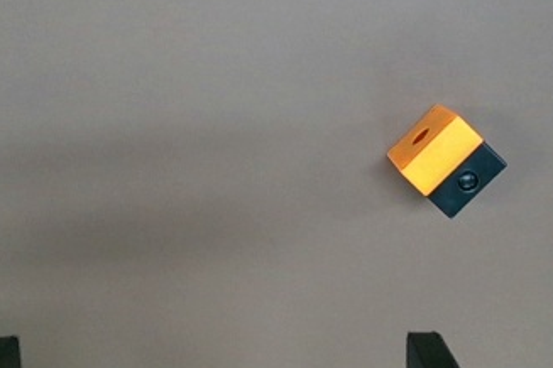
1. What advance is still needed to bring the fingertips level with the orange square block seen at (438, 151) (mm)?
About 409 mm.
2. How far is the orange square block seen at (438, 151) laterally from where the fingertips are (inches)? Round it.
7 in right.
